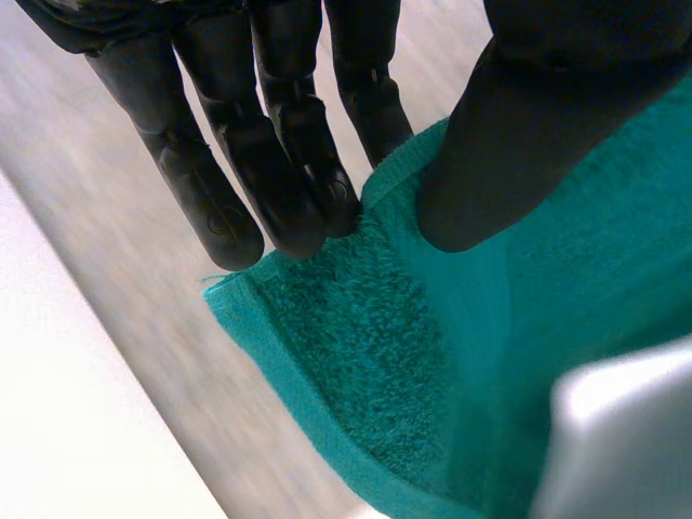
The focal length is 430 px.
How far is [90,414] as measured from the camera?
0.64 metres

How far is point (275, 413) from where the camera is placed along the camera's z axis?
659mm

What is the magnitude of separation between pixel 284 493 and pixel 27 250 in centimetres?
55.9

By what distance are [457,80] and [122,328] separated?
67.9 cm

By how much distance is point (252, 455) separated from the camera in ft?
2.15

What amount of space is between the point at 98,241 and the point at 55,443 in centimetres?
31.3

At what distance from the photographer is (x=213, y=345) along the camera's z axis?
2.206 ft

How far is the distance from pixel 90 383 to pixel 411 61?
2.383 feet

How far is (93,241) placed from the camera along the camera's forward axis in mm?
695

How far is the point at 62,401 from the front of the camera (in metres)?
0.64

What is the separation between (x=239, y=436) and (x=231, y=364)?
111 millimetres

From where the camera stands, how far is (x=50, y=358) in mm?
648

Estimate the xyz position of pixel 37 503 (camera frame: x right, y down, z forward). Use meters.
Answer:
(-0.446, 0.347, 0.608)

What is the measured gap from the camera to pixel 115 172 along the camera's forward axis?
27.61 inches

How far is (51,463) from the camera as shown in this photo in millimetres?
619

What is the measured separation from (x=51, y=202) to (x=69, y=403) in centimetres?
32.9

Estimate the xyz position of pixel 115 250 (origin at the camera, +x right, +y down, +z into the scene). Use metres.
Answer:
(-0.380, -0.021, 0.692)

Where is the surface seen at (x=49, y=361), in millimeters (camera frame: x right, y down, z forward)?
(-458, 152, 647)
